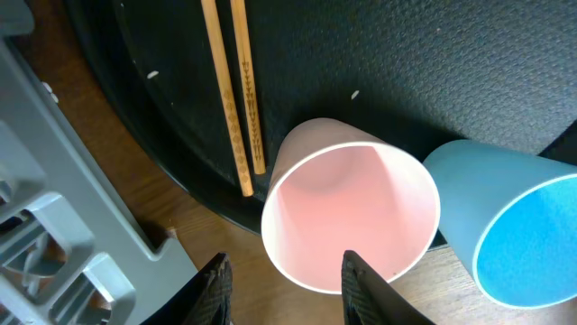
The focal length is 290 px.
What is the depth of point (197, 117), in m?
0.188
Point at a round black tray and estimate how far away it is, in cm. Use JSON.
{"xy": [460, 67], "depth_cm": 18.5}
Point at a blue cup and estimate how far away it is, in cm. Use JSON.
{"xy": [508, 190], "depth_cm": 13.0}
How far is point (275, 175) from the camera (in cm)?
13.3
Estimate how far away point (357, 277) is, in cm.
7.5
